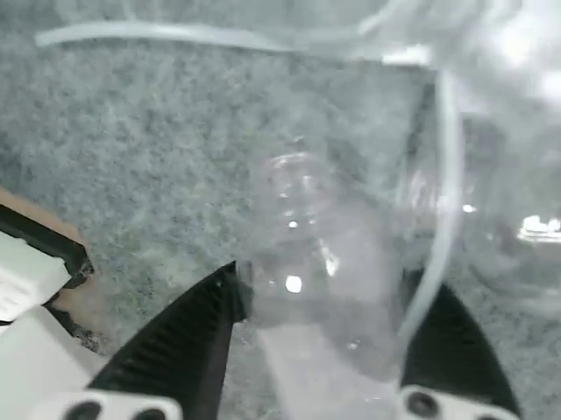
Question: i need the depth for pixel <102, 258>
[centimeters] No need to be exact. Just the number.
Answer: 15

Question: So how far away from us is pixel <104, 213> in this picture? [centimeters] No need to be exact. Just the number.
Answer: 14

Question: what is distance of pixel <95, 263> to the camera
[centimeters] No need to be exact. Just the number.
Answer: 15

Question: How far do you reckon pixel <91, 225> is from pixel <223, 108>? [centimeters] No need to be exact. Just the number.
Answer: 7

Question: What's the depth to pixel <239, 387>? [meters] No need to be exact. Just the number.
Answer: 0.18

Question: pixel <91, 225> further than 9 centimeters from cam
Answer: Yep.

